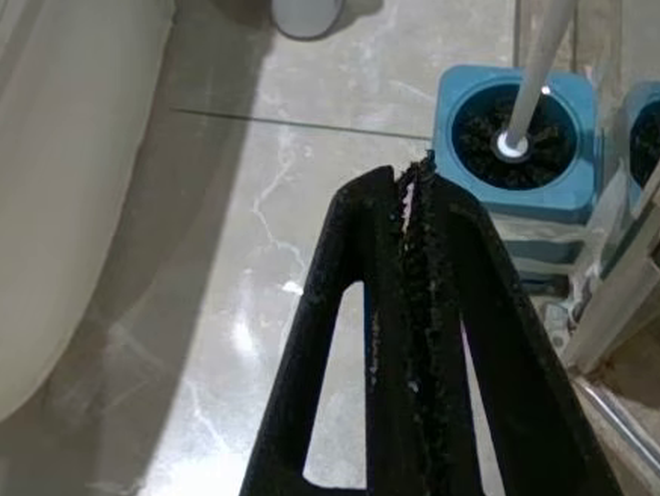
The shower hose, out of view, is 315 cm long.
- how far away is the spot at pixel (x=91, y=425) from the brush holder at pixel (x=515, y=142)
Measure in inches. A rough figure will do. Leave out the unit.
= 14
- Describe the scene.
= A black gripper points across a shiny, marbled grey tile floor. A blue container with a pale stick in it stands on the right, next to some clear plastic. A large, smooth white fixture curves along the left side.
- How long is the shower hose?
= 315 cm
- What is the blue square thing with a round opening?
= It looks like a holder for a brush, with a pale handle standing in it.
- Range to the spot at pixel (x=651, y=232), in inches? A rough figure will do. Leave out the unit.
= 18
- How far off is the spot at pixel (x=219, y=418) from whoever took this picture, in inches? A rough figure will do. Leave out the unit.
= 27
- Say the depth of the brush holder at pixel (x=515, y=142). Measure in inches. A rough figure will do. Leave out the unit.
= 23
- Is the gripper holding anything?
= No, its black fingers look closed with nothing clearly held between them.
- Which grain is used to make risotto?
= Rice
